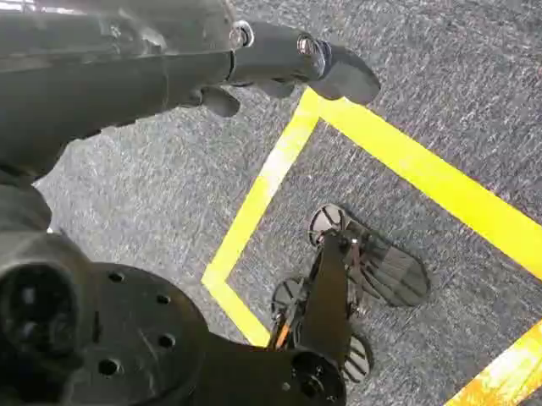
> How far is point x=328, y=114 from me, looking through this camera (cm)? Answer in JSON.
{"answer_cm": 61.7}
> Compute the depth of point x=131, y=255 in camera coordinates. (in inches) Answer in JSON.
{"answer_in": 39.4}
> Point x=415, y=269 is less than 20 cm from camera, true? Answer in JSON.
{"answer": false}
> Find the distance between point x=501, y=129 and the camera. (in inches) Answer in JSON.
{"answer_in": 18.4}
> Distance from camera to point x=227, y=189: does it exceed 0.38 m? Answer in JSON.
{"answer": true}
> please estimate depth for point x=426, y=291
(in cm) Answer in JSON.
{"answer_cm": 53.3}
